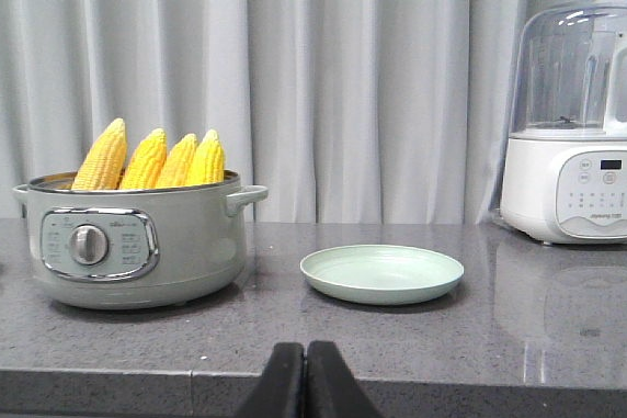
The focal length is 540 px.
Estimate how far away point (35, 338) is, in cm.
52.1
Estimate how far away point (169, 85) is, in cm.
100.2
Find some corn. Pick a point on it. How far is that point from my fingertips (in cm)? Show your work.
Where the fingertips would meet: pixel (312, 380), depth ≈ 12.0 cm
Corn: pixel (157, 161), depth ≈ 70.4 cm
Ahead = object depth - fingertip depth = 70.4 - 12.0 = 58.4 cm
Right of the fingertips ≈ -20.0 cm
Down from the fingertips ≈ -13.7 cm
Total distance = √(ahead² + right² + down²) = √(58.4² + (-20.0)² + (-13.7)²) = 63.2 cm
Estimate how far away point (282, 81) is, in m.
1.013
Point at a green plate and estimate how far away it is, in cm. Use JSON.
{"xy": [380, 272], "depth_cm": 69.5}
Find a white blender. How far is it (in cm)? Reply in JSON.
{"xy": [581, 132], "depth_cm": 82.6}
